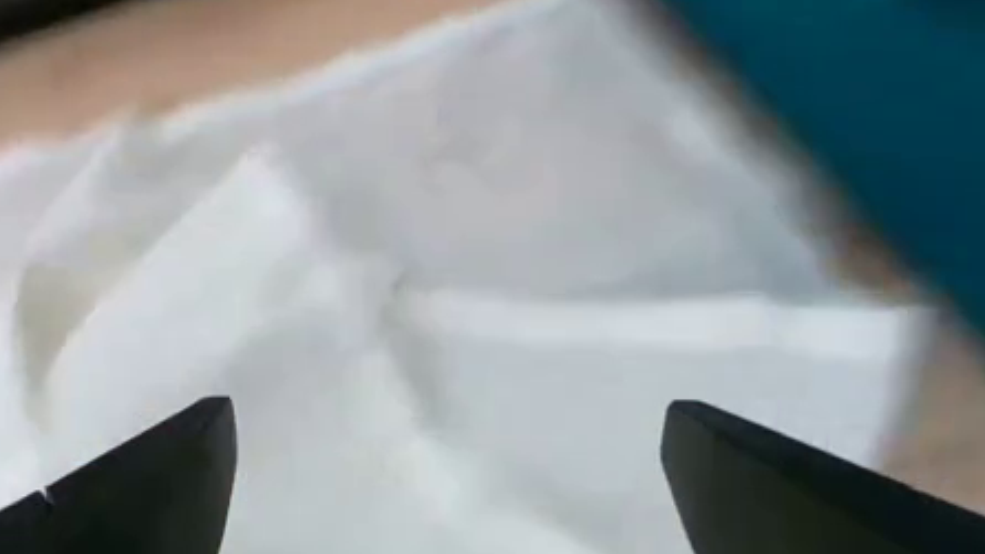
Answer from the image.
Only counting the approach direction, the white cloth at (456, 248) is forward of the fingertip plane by 13.1 centimetres.
